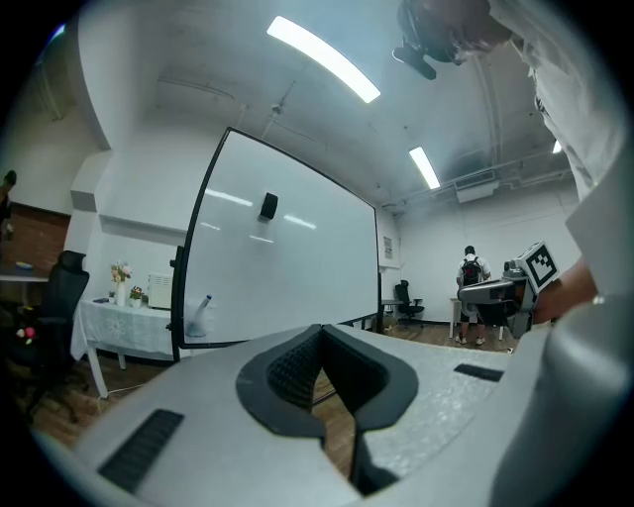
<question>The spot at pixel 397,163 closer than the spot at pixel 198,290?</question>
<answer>no</answer>
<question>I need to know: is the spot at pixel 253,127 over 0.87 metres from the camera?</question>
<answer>yes</answer>
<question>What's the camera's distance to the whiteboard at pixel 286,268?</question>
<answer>0.613 metres</answer>
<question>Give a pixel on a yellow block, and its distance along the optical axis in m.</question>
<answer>can't see any yellow block</answer>
